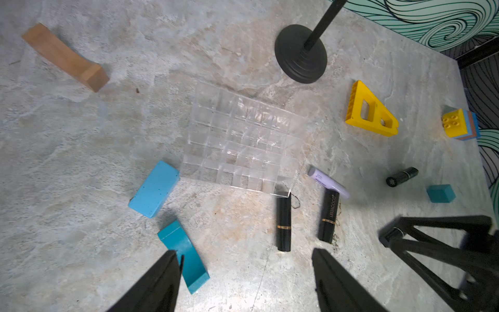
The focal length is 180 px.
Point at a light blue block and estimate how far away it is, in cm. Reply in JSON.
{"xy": [148, 200], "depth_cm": 19.5}
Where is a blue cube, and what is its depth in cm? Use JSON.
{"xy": [440, 193], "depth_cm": 37.7}
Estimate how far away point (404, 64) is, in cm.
46.5
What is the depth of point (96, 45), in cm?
23.6
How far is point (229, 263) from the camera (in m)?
0.237
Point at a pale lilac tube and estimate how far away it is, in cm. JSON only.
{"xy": [316, 173], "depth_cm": 29.3}
